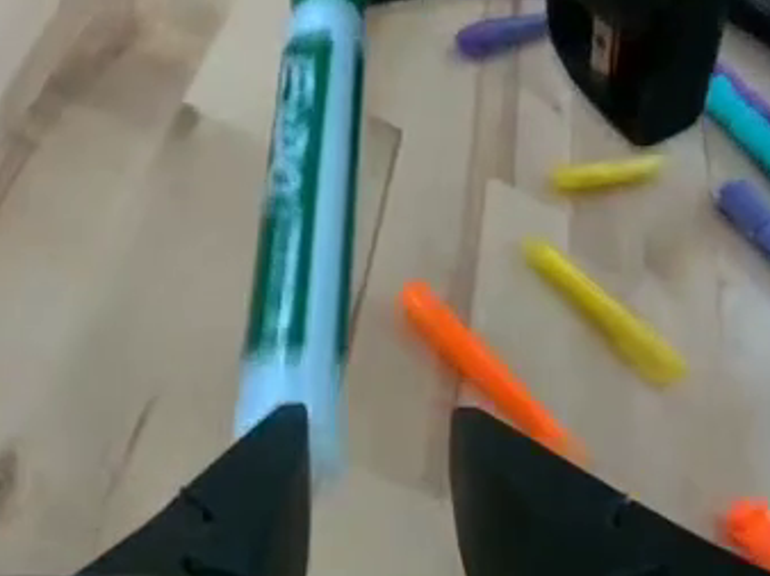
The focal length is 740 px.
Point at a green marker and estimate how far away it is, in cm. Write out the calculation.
Location: (304, 210)
Endpoints: (264, 198), (357, 204)
Apparent span = √((357 - 264)² + (204 - 198)²) = 93 px
True span ≈ 1.7 cm
Distance from the camera = focal length × true span / apparent span = 740 × 1.7 / 93 = 13.5 cm
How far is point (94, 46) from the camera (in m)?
0.272
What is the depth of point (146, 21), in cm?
29.0
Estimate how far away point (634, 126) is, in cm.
21.7
